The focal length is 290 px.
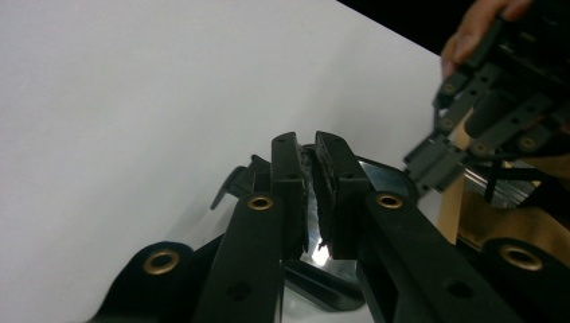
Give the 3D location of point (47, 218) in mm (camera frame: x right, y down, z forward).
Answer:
(-163, 39, 198)

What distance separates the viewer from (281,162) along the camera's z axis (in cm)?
9.5

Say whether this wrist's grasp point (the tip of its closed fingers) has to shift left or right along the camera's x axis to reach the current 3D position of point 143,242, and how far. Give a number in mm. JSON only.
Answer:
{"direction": "left", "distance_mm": 106}

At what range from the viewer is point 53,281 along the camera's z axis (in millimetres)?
182

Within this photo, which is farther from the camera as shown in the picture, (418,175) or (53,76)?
(53,76)

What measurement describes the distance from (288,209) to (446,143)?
0.407ft

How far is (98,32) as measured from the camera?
0.290m

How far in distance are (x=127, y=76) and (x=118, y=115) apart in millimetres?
47

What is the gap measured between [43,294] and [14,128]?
0.425ft

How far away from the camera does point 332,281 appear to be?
135 millimetres

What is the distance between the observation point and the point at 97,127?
240 mm

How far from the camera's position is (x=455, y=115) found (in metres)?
0.167

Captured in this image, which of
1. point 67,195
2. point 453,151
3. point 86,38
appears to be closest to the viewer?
point 453,151

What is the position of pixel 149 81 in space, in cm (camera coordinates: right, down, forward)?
(-12.9, -7.6, 27.7)

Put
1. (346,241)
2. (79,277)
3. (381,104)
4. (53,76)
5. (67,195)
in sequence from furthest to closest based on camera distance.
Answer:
1. (381,104)
2. (53,76)
3. (67,195)
4. (79,277)
5. (346,241)

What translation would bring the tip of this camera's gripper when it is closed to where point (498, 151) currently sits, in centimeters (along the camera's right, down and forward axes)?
(11.6, -0.1, 5.7)

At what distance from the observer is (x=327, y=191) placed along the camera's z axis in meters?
0.090

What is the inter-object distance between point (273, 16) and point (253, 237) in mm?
378

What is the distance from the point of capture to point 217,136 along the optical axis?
0.872ft

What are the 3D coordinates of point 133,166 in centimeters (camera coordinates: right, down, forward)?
(-12.1, 0.4, 23.2)

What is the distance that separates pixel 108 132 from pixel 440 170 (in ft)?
0.812

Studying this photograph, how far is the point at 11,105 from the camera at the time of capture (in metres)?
0.231

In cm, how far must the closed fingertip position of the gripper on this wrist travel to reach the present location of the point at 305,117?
20.2

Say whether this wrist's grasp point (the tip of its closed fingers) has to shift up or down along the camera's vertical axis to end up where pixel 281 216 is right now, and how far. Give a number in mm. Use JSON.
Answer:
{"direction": "down", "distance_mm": 18}

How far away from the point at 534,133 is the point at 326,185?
0.144 meters

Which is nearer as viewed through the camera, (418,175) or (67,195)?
(418,175)
